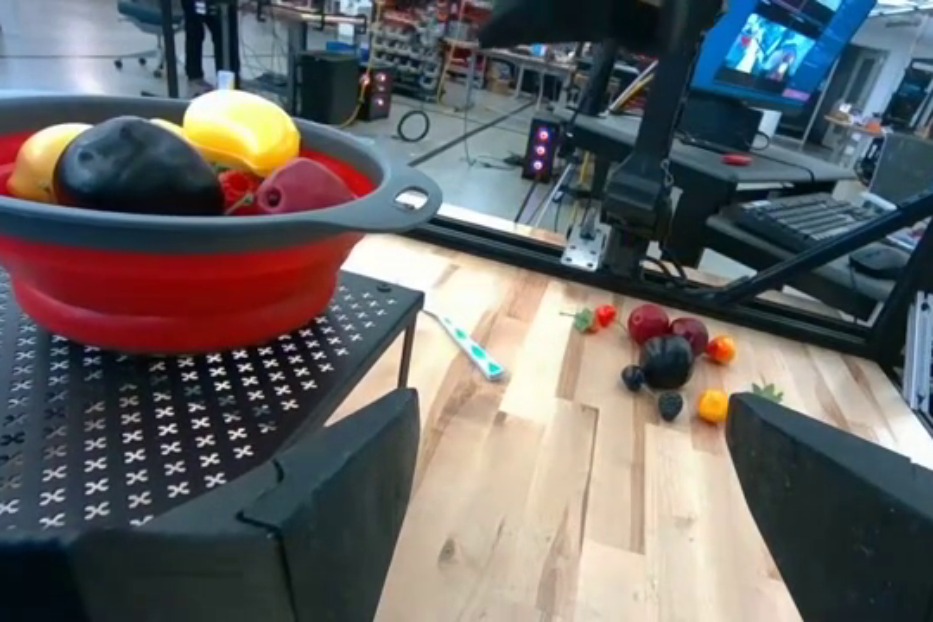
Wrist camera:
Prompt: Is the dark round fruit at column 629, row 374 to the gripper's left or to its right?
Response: Right.

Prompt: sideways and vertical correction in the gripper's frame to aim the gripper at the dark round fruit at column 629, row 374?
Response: Right: 8.3 cm, down: 16.5 cm.

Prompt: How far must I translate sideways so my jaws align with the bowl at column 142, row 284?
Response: Left: 14.5 cm.

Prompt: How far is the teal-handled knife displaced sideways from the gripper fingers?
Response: Left: 4.4 cm.

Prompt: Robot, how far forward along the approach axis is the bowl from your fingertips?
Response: 9.0 cm.

